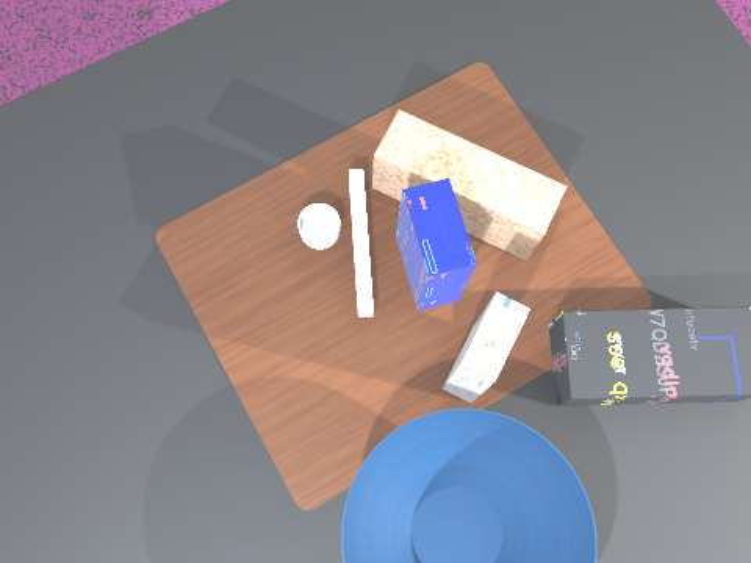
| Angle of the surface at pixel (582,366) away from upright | 90 degrees |
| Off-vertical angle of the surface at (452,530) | 90 degrees |
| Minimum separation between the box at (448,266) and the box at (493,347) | 27 millimetres |
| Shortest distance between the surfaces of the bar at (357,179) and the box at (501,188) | 8 millimetres |
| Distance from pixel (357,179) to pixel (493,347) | 224 millimetres |
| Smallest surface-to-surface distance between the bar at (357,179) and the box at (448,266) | 25 millimetres |
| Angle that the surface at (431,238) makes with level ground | 0 degrees |
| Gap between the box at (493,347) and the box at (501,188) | 78 millimetres |
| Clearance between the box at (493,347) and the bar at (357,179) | 81 millimetres |
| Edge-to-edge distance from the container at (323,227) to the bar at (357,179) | 10 millimetres |
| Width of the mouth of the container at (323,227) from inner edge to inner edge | 34 millimetres |
